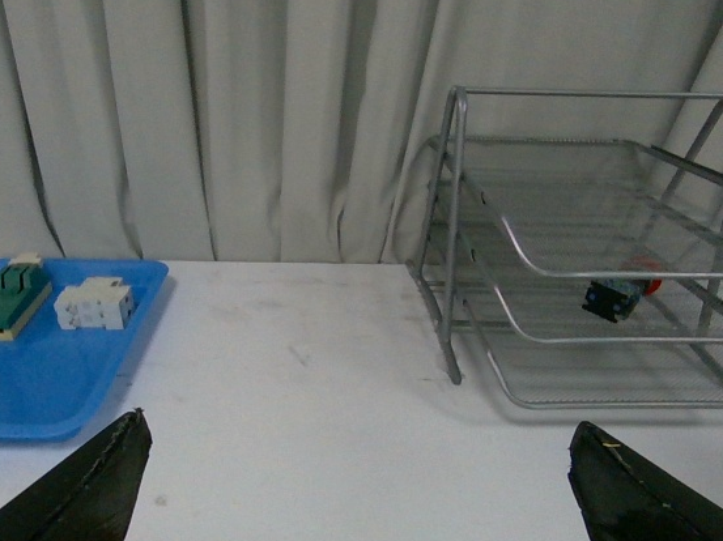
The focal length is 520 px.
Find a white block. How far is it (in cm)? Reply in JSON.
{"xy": [93, 306], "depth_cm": 58.2}
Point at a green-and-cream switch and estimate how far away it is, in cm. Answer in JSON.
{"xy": [11, 301], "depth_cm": 59.0}
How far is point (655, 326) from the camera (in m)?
0.611
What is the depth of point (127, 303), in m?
0.598
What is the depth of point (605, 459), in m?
0.087
